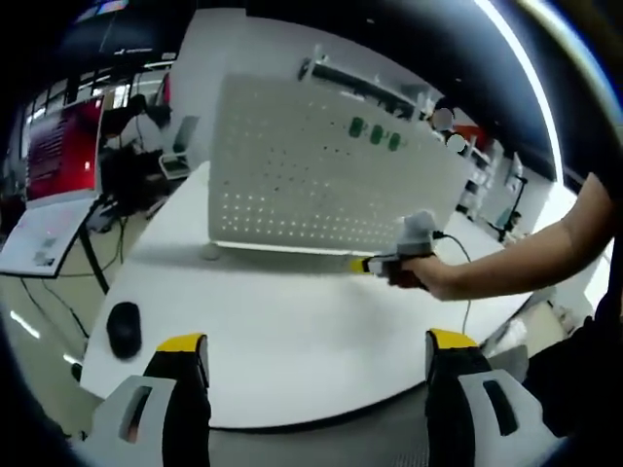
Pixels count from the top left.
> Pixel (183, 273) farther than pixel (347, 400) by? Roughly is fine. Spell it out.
twelve centimetres
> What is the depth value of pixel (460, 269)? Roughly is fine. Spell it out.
twenty-six centimetres
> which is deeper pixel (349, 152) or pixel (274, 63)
pixel (274, 63)
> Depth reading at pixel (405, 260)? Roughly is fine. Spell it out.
thirty-three centimetres
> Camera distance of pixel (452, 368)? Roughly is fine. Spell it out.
six centimetres
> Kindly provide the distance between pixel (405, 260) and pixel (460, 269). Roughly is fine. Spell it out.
ten centimetres
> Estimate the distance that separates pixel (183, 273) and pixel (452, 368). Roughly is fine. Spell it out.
forty-three centimetres
